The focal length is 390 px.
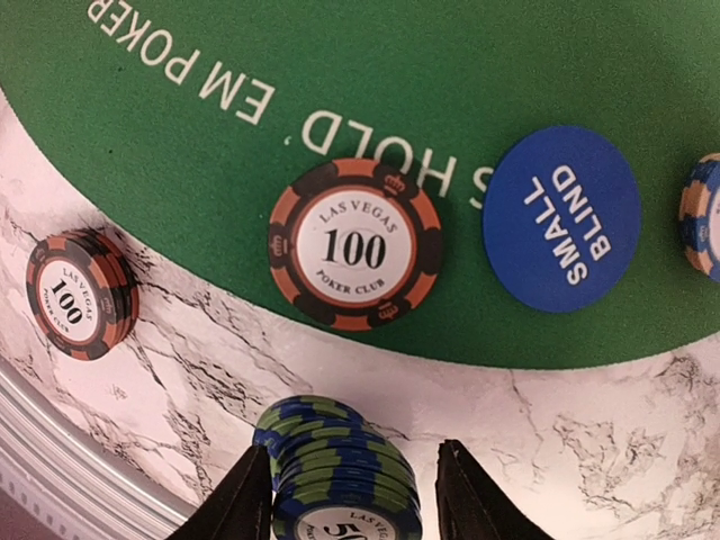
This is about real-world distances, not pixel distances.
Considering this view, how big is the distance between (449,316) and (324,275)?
3.6cm

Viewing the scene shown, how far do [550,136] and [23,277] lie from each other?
6.92 inches

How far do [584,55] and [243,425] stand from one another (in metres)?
0.150

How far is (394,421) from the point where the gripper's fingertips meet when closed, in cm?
2.3

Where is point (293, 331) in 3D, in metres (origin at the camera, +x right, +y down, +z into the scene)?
(-0.016, 0.018, 0.107)

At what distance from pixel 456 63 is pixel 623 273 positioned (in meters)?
0.072

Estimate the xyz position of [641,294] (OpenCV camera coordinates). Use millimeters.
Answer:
(89, 8, 96)

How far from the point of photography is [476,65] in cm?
8.3

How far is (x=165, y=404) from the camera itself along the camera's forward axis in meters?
0.117

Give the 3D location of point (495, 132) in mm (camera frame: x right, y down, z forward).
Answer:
(36, -33, 87)

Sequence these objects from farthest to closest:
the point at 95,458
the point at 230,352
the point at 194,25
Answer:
1. the point at 95,458
2. the point at 230,352
3. the point at 194,25

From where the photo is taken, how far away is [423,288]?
0.288ft

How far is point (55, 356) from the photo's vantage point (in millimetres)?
116

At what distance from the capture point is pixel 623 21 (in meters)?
0.075

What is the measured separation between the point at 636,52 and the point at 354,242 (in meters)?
0.097

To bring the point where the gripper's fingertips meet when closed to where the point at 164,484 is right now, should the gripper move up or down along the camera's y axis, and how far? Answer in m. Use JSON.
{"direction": "down", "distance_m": 0.037}

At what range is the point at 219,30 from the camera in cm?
8.3

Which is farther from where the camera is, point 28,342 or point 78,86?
point 28,342

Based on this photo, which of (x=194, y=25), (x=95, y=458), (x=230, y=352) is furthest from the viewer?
(x=95, y=458)

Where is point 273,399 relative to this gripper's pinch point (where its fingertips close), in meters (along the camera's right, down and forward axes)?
(-0.025, -0.011, 0.020)

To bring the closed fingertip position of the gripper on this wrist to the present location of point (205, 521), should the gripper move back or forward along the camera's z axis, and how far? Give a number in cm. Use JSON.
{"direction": "back", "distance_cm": 3.5}

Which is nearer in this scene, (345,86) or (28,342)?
(345,86)

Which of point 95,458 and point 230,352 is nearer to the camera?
point 230,352

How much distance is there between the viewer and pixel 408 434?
0.114 metres

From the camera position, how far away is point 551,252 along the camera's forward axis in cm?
9.0

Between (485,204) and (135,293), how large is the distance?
0.333ft

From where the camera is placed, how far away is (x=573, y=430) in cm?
11.2
